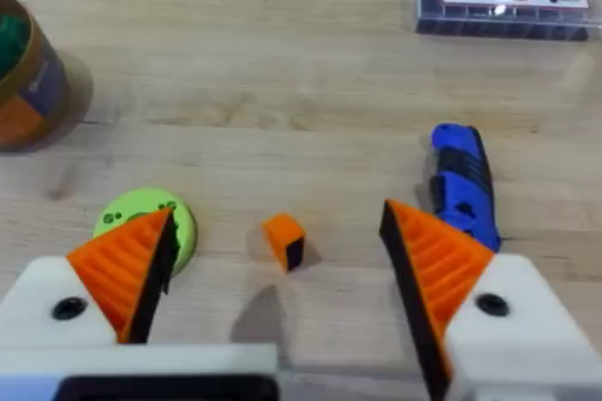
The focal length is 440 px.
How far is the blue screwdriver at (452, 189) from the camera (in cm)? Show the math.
Physical size ≈ 5.1 cm
Edges: (431, 192), (492, 184)
Size in pixels = √((492 - 431)² + (192 - 184)²) = 62 px
Depth = focal length · physical size / size in pixels = 440 · 5.1 / 62 = 36.2 cm
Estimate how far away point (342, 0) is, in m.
0.521
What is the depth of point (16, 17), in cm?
42.0
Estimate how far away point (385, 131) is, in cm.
44.8
